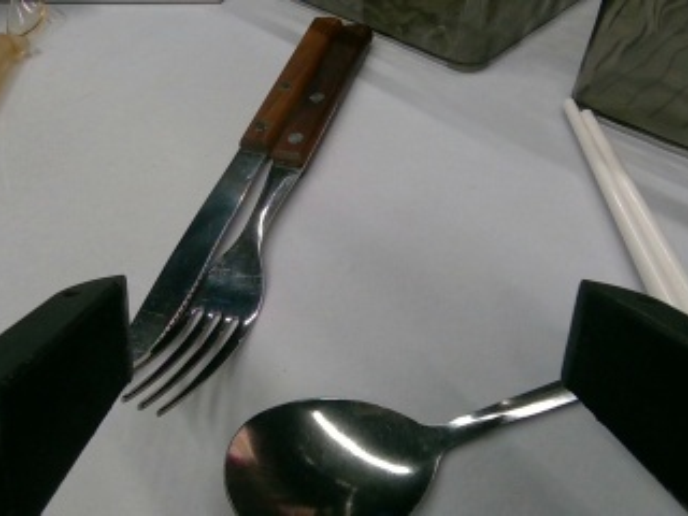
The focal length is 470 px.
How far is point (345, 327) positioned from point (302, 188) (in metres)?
0.063

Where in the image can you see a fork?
[235, 293]

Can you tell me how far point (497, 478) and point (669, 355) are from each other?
0.056 meters

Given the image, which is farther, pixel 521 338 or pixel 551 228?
pixel 551 228

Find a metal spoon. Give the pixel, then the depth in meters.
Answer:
(327, 456), 0.106 meters

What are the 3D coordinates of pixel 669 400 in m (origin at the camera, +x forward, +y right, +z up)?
(0.073, 0.047, -0.021)

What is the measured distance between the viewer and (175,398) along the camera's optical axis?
129 millimetres

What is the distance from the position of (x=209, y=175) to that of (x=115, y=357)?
0.401 feet

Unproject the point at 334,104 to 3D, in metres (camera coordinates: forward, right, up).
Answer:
(0.196, -0.004, 0.064)

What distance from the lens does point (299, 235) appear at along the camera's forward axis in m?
0.164

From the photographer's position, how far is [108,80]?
24.2cm

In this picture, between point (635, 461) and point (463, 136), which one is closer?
point (635, 461)

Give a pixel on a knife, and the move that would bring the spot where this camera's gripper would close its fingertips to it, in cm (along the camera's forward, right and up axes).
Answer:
[198,252], offset (4.3, -4.7, 0.8)

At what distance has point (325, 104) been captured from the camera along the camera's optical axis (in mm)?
193

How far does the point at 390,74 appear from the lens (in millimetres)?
218

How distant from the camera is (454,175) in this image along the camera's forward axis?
0.574 ft

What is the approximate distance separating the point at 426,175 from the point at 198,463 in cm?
12.3

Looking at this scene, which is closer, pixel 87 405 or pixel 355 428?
pixel 87 405

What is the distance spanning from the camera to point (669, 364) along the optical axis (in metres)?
0.072

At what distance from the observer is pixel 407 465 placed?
0.110m
